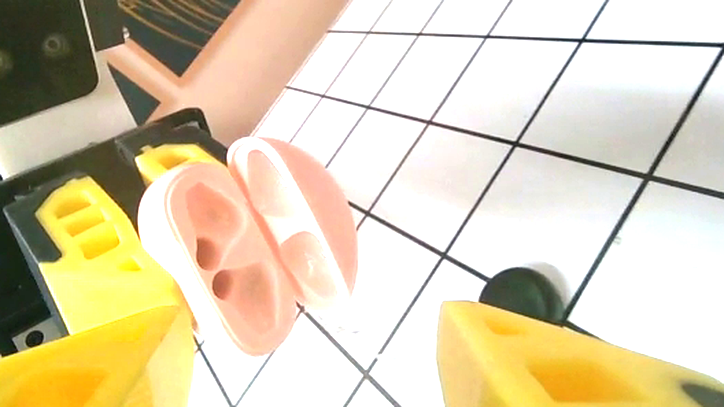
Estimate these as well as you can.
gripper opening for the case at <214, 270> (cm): 4.3
